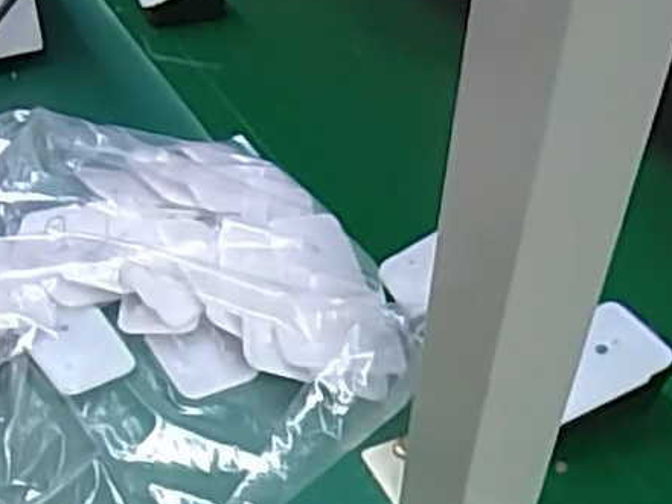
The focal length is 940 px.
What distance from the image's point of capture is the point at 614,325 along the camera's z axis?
454 millimetres

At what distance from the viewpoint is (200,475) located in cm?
41.1

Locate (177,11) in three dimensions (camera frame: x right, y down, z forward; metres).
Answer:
(-0.134, -0.201, 0.788)

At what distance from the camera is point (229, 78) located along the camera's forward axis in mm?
810

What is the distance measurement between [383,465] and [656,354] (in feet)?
0.416

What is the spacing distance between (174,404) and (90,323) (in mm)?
70

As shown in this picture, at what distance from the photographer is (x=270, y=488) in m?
0.403

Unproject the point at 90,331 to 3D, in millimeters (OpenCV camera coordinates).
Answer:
(-127, 41, 475)

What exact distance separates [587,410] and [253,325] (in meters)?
0.152

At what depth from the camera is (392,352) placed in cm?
45.8

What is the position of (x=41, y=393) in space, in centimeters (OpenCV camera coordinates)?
(-14.3, 6.9, 44.2)

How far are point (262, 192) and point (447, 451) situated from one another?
7.17 inches

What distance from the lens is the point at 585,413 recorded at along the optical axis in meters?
0.437

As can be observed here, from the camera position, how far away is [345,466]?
41.8 cm

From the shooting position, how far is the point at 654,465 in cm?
45.0

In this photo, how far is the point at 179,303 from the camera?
1.547 feet
